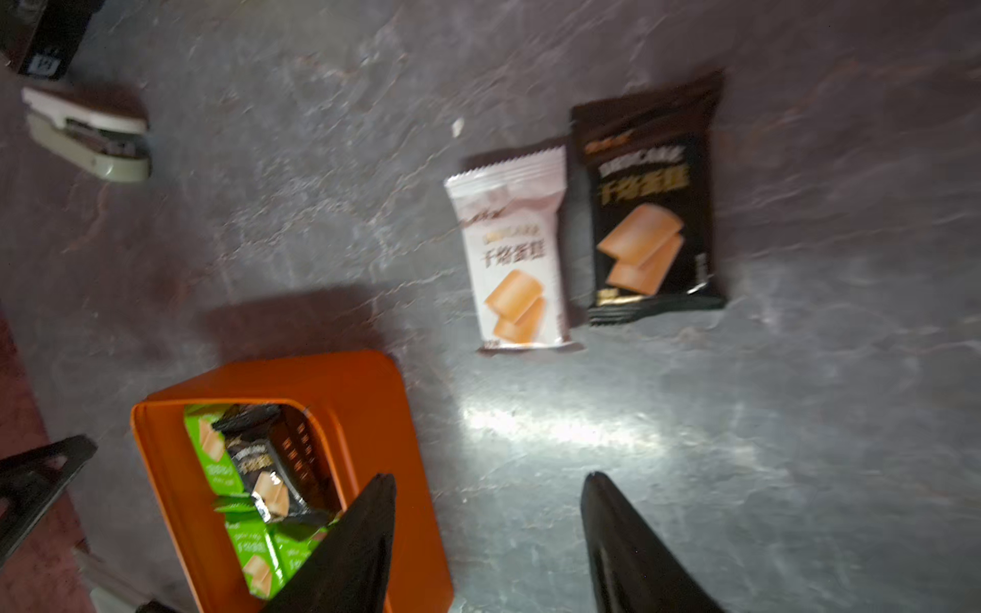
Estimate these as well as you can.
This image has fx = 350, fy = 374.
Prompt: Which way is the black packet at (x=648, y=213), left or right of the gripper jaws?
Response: right

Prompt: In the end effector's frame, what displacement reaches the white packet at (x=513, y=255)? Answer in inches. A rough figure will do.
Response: right: 0, up: 1 and forward: 3

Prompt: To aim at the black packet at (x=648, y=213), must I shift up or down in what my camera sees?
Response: up

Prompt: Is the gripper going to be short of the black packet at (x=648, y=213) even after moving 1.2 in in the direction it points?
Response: yes

